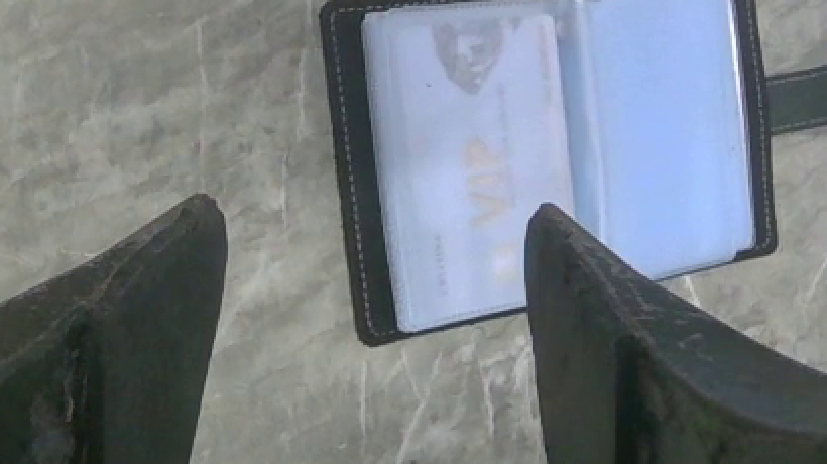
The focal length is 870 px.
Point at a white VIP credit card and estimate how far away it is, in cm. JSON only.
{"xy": [462, 61], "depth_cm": 26.5}
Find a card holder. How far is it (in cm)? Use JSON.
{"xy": [551, 55], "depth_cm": 27.5}
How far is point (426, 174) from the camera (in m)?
0.261
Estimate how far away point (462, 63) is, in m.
0.265
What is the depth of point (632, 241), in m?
0.285
